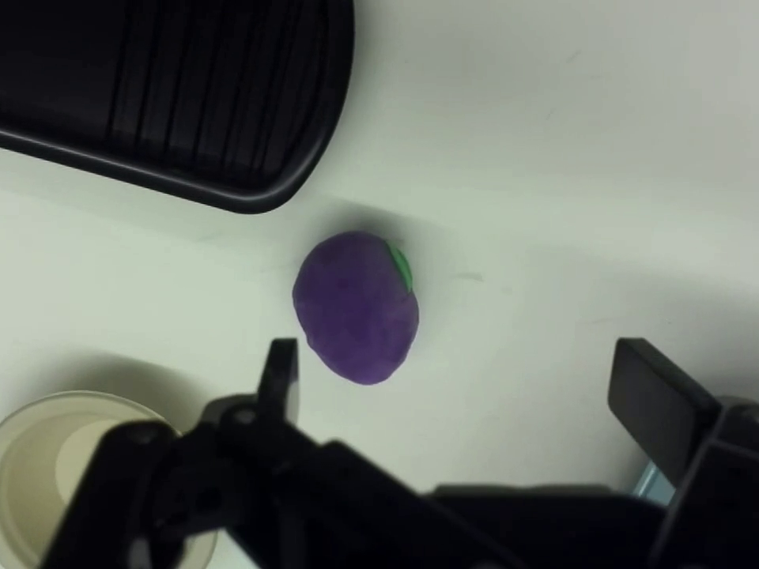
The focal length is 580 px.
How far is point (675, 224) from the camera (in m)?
0.341
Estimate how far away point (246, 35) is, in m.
0.322
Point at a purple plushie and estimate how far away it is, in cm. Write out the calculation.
Location: (355, 308)
Opposite edges: (340, 233), (372, 384)
Size in pixels = sqrt((372 - 340)**2 + (384 - 233)**2) = 154 px
Real size ~ 8.6 cm
Distance = focal length * real size / size in pixels = 580 * 8.6 / 154 = 32.4 cm
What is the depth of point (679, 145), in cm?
32.9
